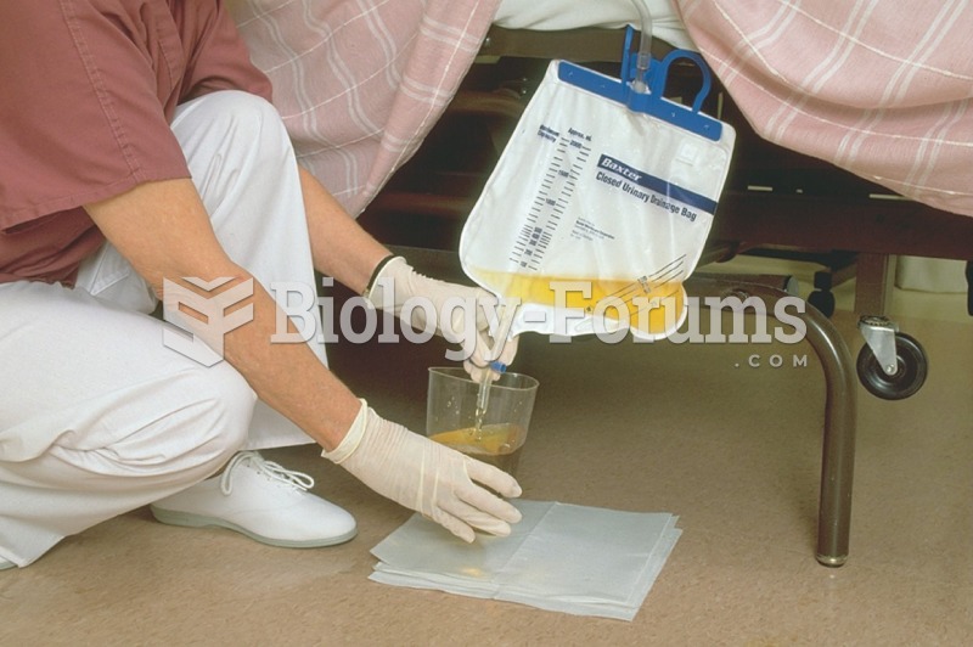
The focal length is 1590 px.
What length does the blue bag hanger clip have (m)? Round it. Around 0.2 meters long.
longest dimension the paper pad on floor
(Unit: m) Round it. Around 0.3 meters long.
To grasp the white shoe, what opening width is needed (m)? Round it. Something like 0.1 meters.
